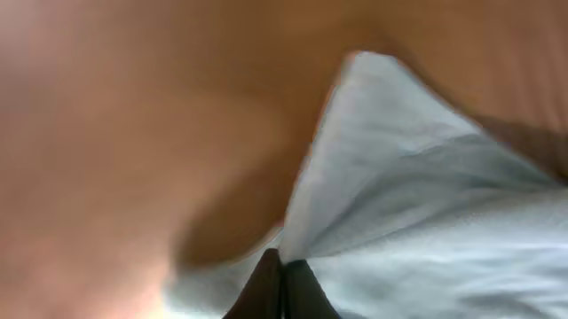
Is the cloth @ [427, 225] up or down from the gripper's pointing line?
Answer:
down
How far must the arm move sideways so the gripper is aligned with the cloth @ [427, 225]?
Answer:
7.7 cm to the right
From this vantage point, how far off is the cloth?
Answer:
approx. 15.2 cm
